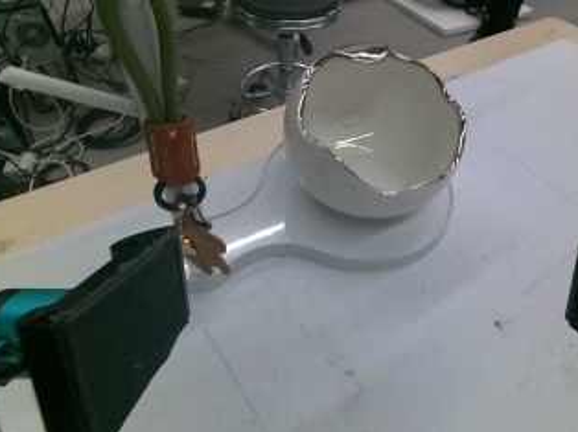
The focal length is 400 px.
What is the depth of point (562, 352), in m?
0.279
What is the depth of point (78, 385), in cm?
5.6
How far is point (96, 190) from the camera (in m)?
0.363
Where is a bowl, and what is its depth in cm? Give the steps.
Pixel: (376, 124)
Endpoints: (334, 208), (409, 59)
Size in pixels = sqrt((409 - 334)^2 + (208 - 59)^2) = 167 px
Actual size ≈ 13.2 cm
Distance = focal length * actual size / size in pixels = 400 * 13.2 / 167 = 31.6 cm
